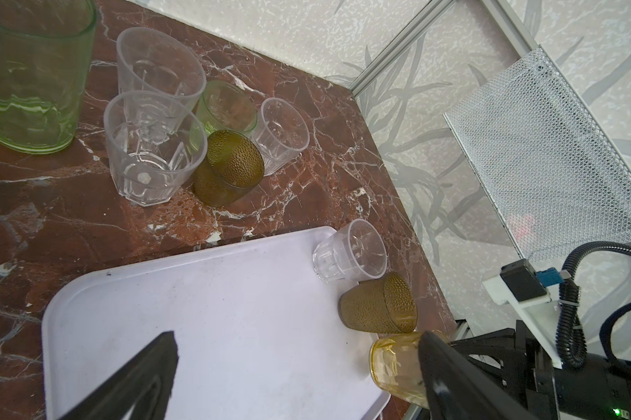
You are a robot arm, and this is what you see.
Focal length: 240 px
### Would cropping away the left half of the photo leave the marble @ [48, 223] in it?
no

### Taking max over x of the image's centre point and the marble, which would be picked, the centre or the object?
the centre

